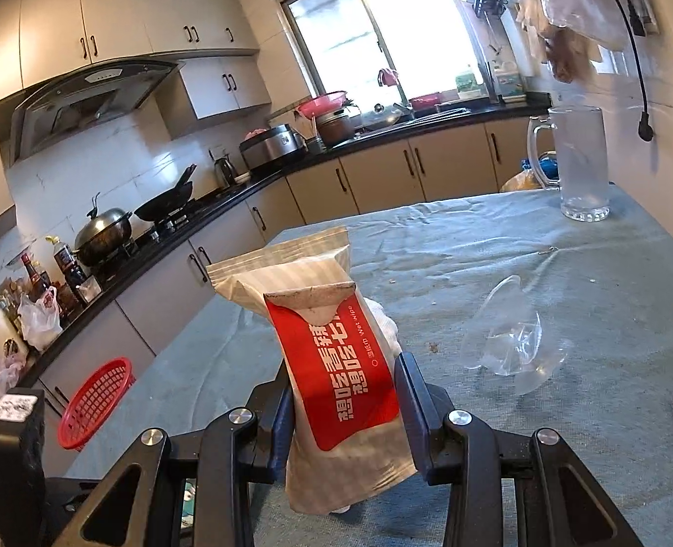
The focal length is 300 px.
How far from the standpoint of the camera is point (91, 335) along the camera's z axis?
0.69m

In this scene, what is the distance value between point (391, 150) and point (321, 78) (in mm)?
992

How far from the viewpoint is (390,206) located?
4.936ft

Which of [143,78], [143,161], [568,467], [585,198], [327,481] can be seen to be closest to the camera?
[568,467]

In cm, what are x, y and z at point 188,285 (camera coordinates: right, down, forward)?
(-57.3, 4.4, 106.3)

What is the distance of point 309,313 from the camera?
11.0cm

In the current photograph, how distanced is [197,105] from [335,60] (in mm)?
989

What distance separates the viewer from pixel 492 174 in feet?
3.92

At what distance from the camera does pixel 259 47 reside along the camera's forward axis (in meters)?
1.70

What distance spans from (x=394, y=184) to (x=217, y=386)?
52.51 inches

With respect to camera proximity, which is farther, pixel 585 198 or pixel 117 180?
pixel 117 180

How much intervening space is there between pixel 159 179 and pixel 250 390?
1.67m

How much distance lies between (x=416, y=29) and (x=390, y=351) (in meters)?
2.07

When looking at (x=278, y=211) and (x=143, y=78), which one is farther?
(x=278, y=211)

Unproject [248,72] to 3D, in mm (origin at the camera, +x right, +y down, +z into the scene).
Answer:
(-634, -1423, 1719)

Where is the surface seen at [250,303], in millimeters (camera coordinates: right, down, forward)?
(-34, 12, 115)

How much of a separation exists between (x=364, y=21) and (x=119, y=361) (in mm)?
2179

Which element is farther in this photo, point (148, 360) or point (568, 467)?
point (148, 360)

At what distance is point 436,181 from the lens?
4.376ft

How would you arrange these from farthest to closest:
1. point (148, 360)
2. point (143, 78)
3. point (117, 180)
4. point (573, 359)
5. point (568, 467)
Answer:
point (117, 180), point (143, 78), point (148, 360), point (573, 359), point (568, 467)

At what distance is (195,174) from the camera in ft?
5.57

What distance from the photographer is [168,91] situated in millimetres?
1322

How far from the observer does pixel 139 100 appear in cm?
119.6
